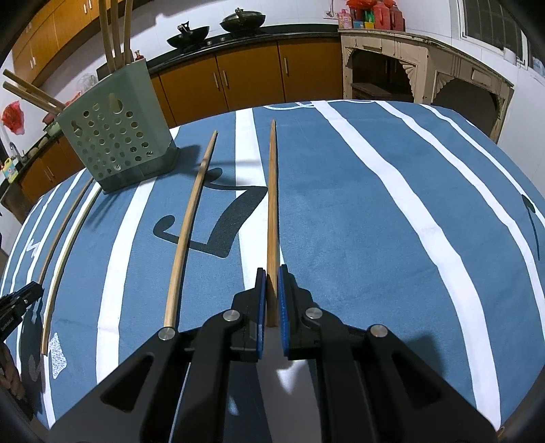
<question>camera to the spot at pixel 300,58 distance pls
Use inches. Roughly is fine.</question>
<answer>39 in.</answer>
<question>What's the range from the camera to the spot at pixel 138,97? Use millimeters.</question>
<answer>154 mm.</answer>
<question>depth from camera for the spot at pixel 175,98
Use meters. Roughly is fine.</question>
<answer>1.08 m.</answer>
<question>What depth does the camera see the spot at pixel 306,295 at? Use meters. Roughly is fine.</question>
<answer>0.09 m.</answer>
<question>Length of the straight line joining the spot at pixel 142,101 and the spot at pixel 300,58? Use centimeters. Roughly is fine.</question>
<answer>125 cm.</answer>
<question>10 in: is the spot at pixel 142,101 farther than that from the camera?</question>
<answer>Nope.</answer>
